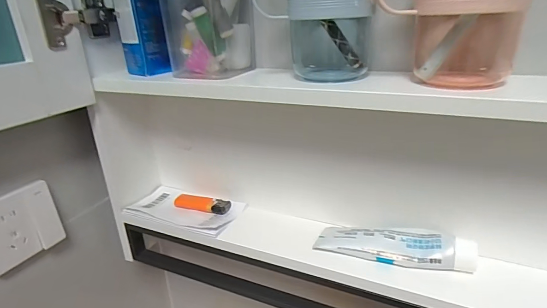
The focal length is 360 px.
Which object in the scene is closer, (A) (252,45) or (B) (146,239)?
(A) (252,45)

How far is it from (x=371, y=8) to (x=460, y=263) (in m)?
0.27

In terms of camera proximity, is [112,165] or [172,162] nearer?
[112,165]

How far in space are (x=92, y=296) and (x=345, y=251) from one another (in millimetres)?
426

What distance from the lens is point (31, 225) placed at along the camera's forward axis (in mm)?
440

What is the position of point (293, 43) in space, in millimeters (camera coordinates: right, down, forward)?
(20, -110, 356)

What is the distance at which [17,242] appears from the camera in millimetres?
429

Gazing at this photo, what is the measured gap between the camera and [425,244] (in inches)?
15.02

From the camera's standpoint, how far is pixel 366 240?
0.40 m

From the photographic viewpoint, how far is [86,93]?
43.5 cm

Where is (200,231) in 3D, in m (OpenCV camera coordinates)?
(-0.092, 0.097, 0.451)

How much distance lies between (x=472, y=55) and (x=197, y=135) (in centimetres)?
40.9

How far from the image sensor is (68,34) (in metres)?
0.40

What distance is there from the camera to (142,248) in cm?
54.8

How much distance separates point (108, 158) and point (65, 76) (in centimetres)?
12.9

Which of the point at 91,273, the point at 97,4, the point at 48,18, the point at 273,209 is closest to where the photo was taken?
the point at 48,18

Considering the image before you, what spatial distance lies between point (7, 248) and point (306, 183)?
18.02 inches

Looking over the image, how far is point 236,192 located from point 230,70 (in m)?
0.30

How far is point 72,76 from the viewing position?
16.25 inches

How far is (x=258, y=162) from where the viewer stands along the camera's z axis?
0.66 m

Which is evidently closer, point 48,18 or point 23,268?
point 48,18

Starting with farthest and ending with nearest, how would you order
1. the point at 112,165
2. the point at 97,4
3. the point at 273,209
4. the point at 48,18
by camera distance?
the point at 273,209 → the point at 112,165 → the point at 97,4 → the point at 48,18

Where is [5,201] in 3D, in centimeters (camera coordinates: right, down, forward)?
(-30.8, 5.5, 41.1)
